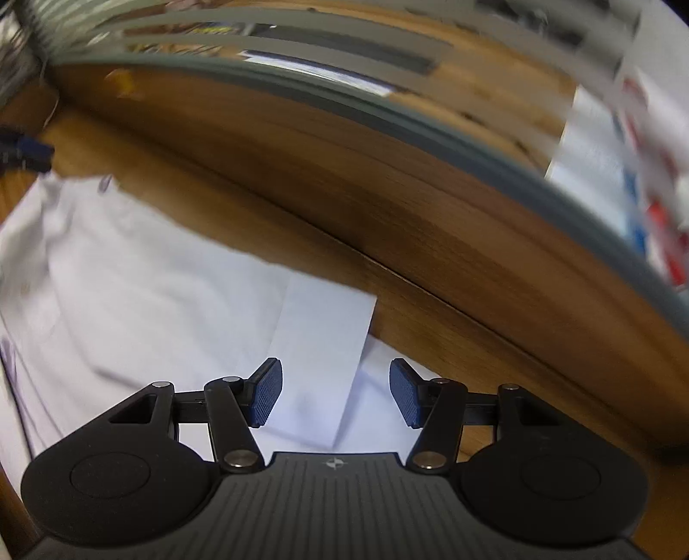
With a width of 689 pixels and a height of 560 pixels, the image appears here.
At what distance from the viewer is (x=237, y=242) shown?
270 millimetres

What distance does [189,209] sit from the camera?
288mm

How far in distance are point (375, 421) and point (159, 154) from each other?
14.32 inches

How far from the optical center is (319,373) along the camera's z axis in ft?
0.72

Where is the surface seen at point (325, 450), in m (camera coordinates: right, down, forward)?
(-0.005, 0.109, 0.204)

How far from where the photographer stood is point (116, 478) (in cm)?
4.3

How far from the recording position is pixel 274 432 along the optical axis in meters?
0.21

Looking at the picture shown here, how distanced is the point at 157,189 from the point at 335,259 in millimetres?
211

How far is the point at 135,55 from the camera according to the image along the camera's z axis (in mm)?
228

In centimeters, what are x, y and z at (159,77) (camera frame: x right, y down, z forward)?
(-16.6, -20.4, 23.0)

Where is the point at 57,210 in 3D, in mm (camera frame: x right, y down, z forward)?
(-343, -99, 290)

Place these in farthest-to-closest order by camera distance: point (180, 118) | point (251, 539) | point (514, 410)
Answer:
1. point (180, 118)
2. point (514, 410)
3. point (251, 539)

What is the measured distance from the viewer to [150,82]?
0.24 meters

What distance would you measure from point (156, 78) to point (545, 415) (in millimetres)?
370

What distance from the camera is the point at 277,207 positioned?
282 millimetres

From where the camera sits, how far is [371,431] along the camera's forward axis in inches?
8.37

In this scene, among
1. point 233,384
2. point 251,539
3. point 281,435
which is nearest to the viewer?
point 251,539

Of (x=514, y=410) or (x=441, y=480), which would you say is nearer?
(x=441, y=480)

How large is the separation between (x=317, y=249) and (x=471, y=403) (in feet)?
0.65

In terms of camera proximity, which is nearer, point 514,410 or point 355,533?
point 355,533

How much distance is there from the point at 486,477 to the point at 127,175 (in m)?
0.42
